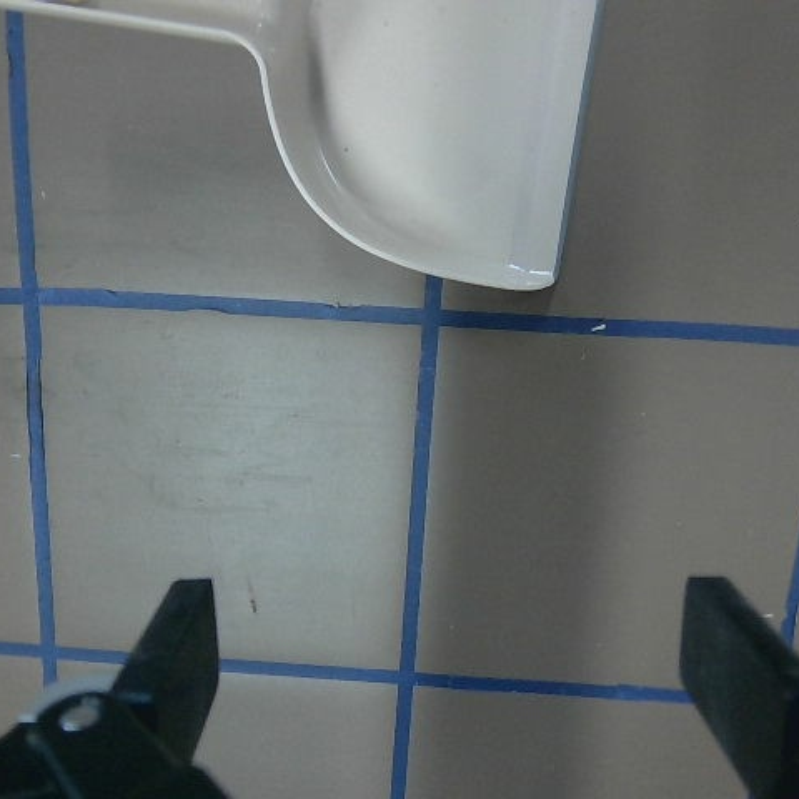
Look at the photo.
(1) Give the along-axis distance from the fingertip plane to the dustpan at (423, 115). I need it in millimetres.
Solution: approximately 302 millimetres
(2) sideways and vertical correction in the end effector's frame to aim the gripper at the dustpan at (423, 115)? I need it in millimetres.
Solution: left by 3 millimetres, up by 134 millimetres
